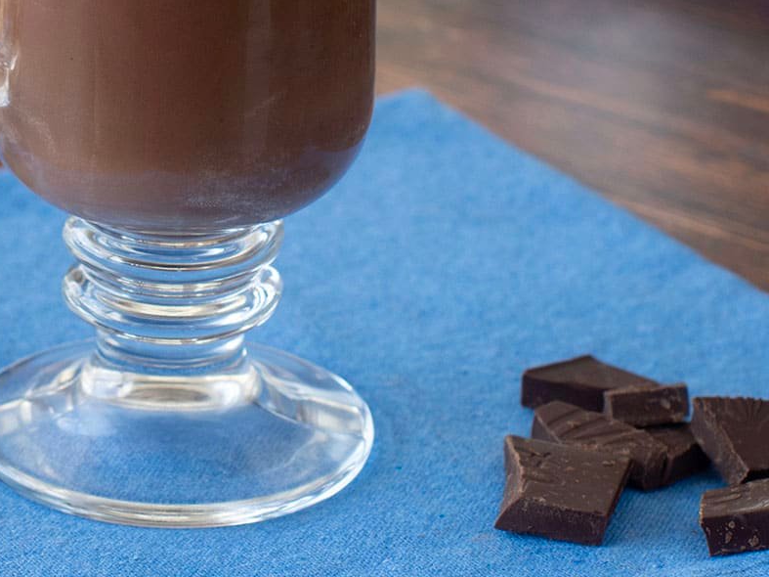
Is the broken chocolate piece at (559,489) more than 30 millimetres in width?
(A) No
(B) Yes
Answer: A
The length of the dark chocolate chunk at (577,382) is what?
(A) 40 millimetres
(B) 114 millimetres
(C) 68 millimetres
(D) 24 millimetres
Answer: D
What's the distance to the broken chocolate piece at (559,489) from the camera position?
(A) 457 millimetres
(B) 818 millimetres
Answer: A
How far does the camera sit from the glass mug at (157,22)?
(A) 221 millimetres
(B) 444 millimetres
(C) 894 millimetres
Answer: B
